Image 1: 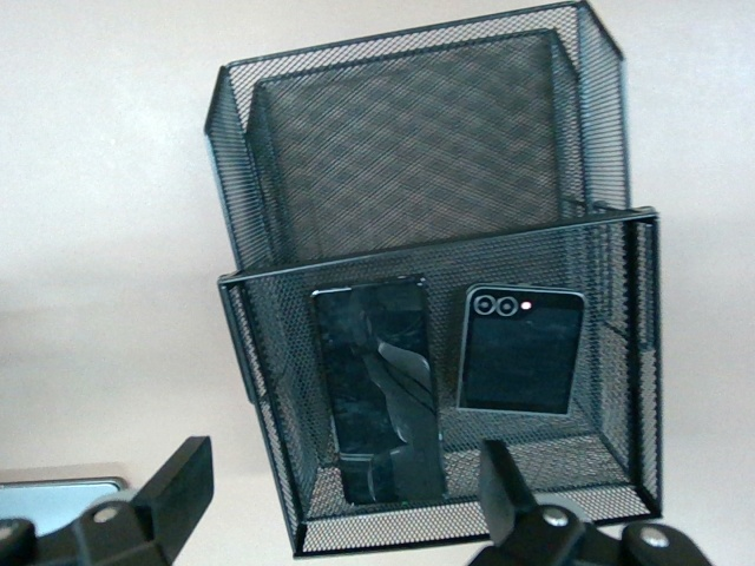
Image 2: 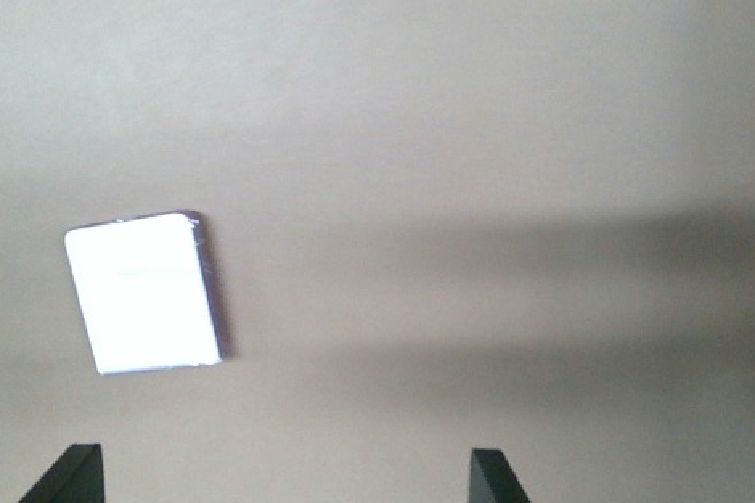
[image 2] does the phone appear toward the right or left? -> Left
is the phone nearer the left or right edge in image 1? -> Right
